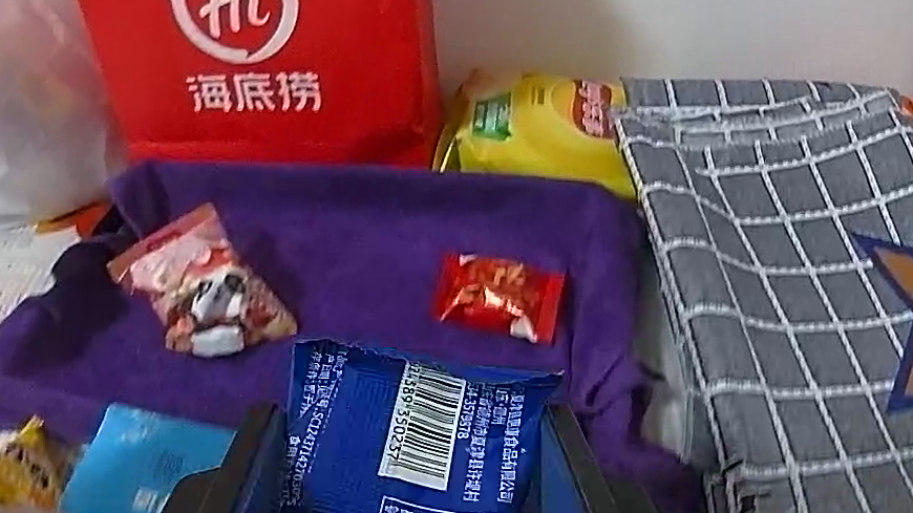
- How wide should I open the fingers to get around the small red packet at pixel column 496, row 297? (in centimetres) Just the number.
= 4.3
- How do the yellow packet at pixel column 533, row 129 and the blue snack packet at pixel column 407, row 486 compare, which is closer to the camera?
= blue snack packet
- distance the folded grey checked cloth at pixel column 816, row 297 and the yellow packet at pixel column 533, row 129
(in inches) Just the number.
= 8.4
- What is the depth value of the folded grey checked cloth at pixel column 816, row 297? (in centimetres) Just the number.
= 32.2
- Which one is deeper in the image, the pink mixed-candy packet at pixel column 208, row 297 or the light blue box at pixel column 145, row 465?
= pink mixed-candy packet
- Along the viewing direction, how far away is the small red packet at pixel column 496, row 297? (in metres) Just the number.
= 0.346
